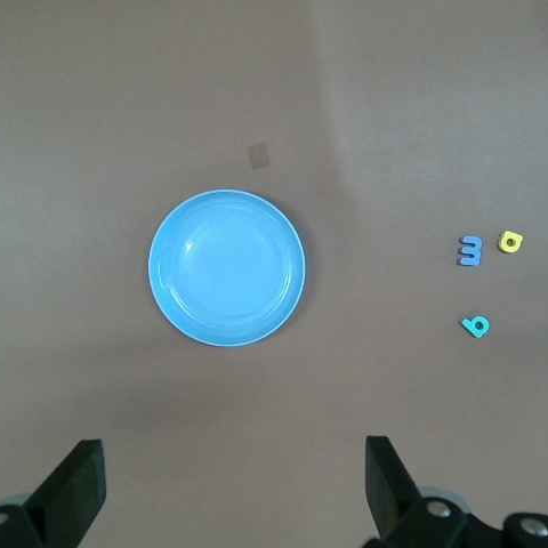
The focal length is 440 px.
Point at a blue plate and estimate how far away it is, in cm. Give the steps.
Pixel: (227, 267)
Endpoints: (147, 268), (305, 268)
Size in the image = 305 - 147 = 158 px
Actual size: about 19.9 cm
Depth = focal length * actual size / size in the image = 440 * 19.9 / 158 = 55.4 cm
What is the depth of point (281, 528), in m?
0.61
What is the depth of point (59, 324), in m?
0.60
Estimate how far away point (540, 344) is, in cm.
56.8
